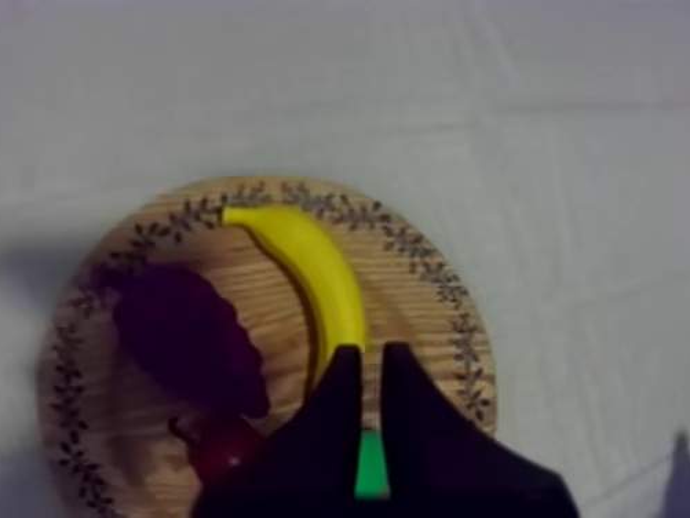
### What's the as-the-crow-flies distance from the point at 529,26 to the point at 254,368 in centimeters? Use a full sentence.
The estimated distance from the point at 254,368 to the point at 529,26 is 42.0 cm.

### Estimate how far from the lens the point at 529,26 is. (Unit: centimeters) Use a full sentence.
In this image, the depth of the point at 529,26 is roughly 48.1 cm.

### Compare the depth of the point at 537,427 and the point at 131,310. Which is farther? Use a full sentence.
Between the point at 537,427 and the point at 131,310, the object deeper in the scene is the point at 537,427.

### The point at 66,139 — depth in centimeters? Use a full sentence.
The photo places the point at 66,139 at a depth of 34.9 cm.

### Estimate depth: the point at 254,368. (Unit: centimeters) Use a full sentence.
The point at 254,368 lies at roughly 32.1 cm from the camera.

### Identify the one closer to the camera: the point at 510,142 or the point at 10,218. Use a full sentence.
Of the point at 510,142 and the point at 10,218, nearest the camera position is the point at 10,218.

